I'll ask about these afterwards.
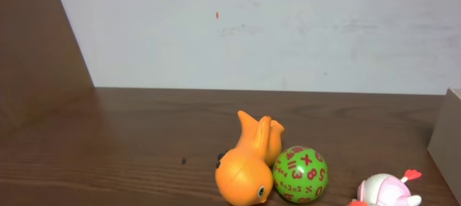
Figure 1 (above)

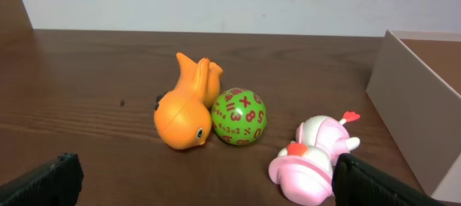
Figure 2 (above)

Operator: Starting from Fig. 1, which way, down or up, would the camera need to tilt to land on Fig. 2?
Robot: Down
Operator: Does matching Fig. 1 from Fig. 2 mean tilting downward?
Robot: No
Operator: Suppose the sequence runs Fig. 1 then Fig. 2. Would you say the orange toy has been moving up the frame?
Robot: Yes
